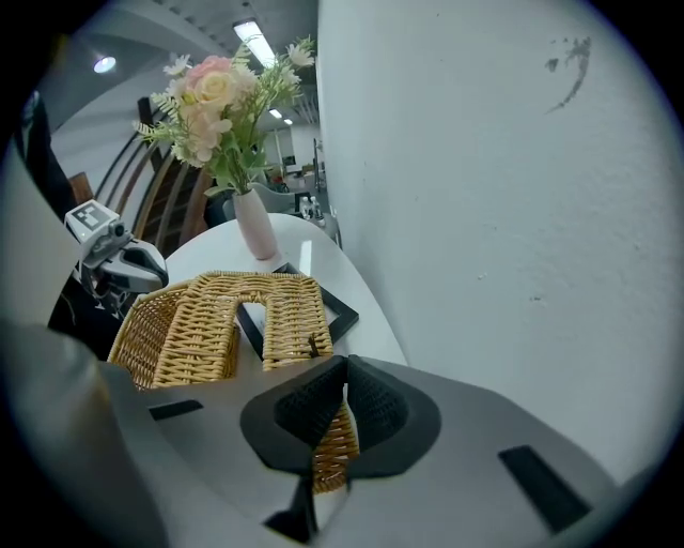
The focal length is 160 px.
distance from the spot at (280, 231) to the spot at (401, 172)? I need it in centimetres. About 35.1 cm.
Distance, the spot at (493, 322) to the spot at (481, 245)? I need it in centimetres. About 4.1 cm.
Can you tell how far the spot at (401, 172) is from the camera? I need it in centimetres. About 13.1 cm.
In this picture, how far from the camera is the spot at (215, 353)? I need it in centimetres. About 10.2 cm.
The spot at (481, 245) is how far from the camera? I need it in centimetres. About 6.9 cm.
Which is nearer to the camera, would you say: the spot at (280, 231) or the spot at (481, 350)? The spot at (481, 350).
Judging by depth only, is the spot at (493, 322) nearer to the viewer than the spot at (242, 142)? Yes.
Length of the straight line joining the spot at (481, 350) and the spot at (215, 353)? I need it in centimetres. About 18.6 cm.
